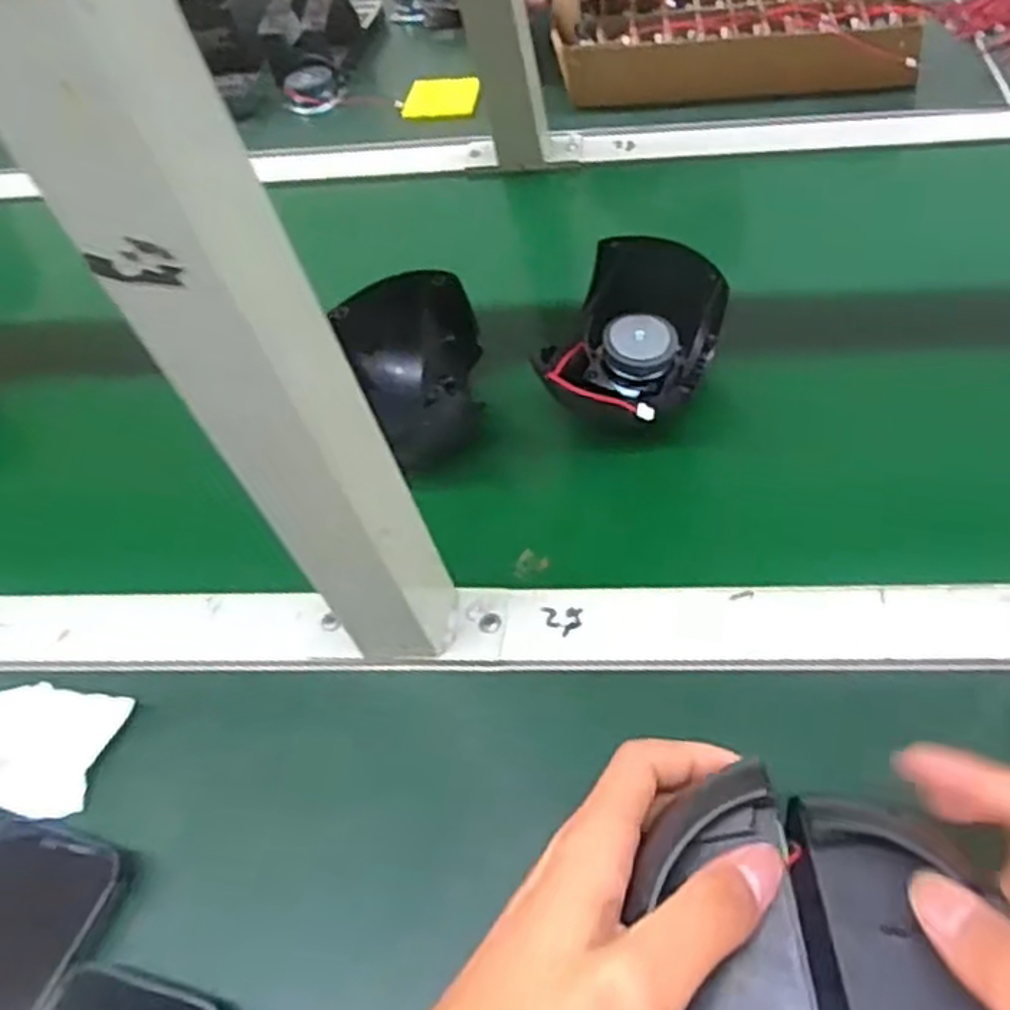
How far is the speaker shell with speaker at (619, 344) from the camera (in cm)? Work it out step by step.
Edges: (686, 246), (589, 422)
True span: about 11.7 cm
Span in pixels = sqrt((686 - 589)^2 + (422 - 246)^2) = 201 px
Focal length: about 880 px
Distance = focal length * true span / span in pixels = 880 * 11.7 / 201 = 51.2 cm
